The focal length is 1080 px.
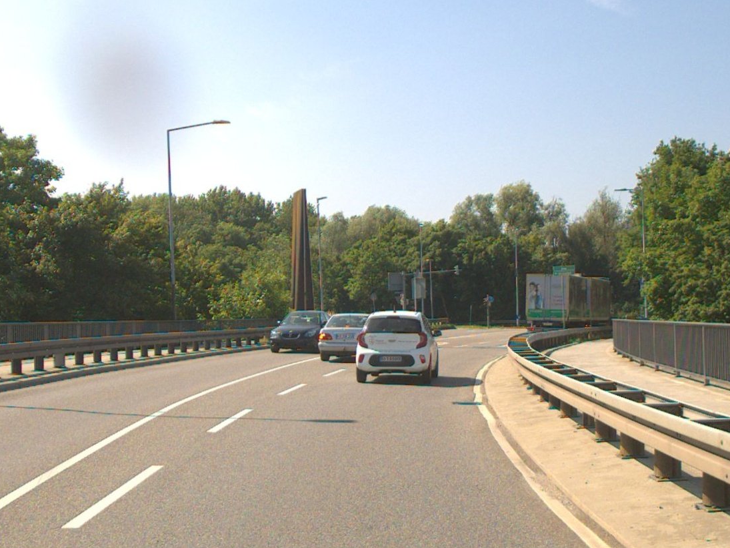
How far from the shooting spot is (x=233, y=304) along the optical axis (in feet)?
180

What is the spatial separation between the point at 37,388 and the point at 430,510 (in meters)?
13.9

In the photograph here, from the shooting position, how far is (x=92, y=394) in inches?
769

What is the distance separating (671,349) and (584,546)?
1462cm

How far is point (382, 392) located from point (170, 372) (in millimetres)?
7520

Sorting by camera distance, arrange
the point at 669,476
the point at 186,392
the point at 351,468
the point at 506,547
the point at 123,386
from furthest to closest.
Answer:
the point at 123,386 > the point at 186,392 > the point at 351,468 > the point at 669,476 > the point at 506,547

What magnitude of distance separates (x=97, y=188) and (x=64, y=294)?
21.1ft

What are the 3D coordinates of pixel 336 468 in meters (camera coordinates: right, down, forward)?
(-0.29, 1.85, 10.72)

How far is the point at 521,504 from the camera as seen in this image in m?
8.74

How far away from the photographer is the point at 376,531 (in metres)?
7.67

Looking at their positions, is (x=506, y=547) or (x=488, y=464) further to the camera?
(x=488, y=464)

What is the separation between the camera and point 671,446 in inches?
315

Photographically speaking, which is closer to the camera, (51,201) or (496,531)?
(496,531)

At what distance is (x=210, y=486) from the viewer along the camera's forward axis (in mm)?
9431

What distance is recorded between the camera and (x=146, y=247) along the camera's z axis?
47.8 meters

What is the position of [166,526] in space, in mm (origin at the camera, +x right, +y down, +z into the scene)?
(-1440, 1739, 7699)

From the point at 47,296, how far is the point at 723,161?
44.1 meters

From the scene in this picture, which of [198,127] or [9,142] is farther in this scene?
[9,142]

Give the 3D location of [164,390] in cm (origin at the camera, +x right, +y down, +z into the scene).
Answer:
(-386, 213, 2053)

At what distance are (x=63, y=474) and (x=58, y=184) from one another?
129ft

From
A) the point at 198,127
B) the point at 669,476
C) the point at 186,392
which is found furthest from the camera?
the point at 198,127

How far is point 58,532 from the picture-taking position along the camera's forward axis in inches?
296

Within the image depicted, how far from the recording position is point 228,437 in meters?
13.1
